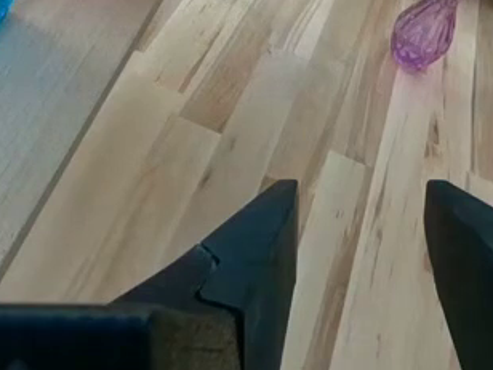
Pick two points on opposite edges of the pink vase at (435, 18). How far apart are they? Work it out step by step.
Physical span ≈ 4.7 cm
Edge pixels: (411, 5), (454, 28)
Span in the image = √((454 − 411)² + (28 − 5)²) = 49 px
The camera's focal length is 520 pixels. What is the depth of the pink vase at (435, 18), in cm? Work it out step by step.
Depth = focal length × physical span ÷ span in the image = 520 × 4.7 ÷ 49 = 49.9 cm
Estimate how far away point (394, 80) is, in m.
0.533
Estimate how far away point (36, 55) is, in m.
0.239
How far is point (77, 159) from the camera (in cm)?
37.0
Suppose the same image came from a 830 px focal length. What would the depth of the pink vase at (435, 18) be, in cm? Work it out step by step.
Depth = focal length × physical span ÷ span in the image = 830 × 4.7 ÷ 49 = 79.6 cm
